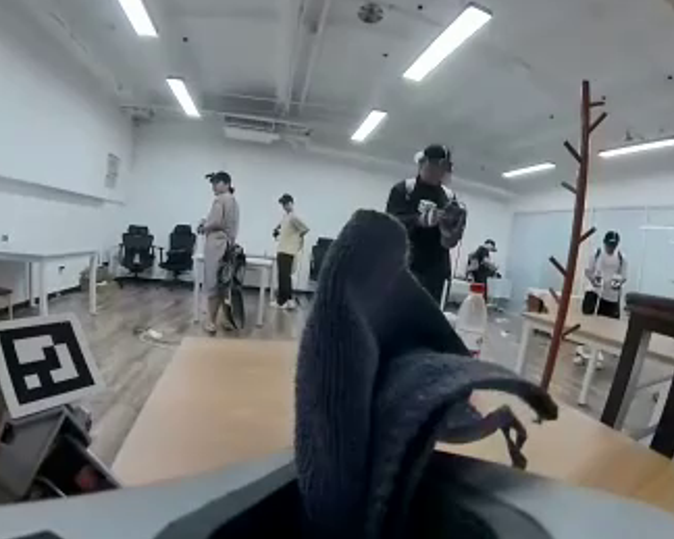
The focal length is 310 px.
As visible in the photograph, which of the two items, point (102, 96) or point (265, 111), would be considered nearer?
point (102, 96)

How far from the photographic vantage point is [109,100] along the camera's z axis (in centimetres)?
410.8

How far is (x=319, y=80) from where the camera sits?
4452 millimetres

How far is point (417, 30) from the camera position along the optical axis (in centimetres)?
314.2

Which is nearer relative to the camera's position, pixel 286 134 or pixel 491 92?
pixel 491 92

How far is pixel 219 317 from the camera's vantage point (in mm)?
3400

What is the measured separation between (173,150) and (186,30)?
252.8cm

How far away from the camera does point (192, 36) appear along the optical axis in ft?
10.704

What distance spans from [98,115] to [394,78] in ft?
14.467

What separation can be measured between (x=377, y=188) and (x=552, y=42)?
3715 mm

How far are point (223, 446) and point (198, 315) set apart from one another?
3745 millimetres

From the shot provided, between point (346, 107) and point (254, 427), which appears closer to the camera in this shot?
point (254, 427)

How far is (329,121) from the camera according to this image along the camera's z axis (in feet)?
18.032

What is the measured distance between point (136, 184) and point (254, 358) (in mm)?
5997

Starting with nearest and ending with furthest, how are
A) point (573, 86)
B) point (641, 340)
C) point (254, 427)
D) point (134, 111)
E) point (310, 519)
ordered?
point (310, 519) → point (254, 427) → point (641, 340) → point (573, 86) → point (134, 111)

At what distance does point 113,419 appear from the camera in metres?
1.470

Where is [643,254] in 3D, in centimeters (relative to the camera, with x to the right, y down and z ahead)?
(441.8, -29.4, 344.2)

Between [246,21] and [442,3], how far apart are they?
83.32 inches

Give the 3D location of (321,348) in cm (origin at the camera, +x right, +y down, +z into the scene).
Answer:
(-0.4, 2.0, 8.0)

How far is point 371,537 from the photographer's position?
0.210ft

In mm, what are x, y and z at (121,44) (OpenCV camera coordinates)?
(-2749, -2893, 3187)

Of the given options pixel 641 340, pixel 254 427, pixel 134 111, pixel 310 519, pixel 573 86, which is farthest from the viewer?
pixel 134 111

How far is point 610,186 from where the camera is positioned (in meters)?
4.021
